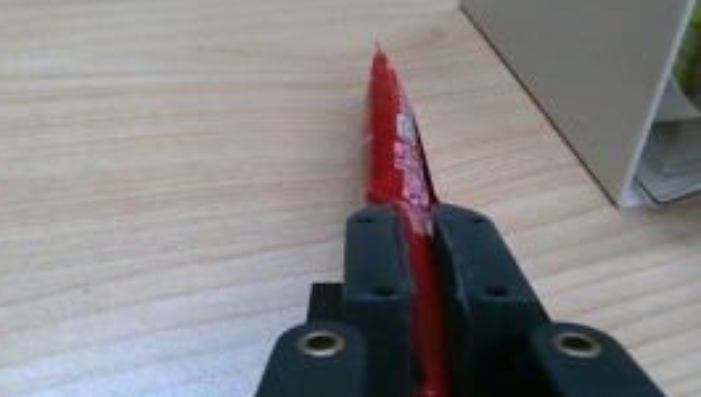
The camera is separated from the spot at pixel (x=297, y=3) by 0.244 m.
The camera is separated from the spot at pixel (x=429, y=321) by 0.090 m.
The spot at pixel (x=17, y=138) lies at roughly 0.175 m from the camera.
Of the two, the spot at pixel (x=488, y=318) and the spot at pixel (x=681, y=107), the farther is the spot at pixel (x=681, y=107).
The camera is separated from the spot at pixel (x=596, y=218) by 0.178 m.
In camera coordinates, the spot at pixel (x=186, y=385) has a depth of 0.130 m.
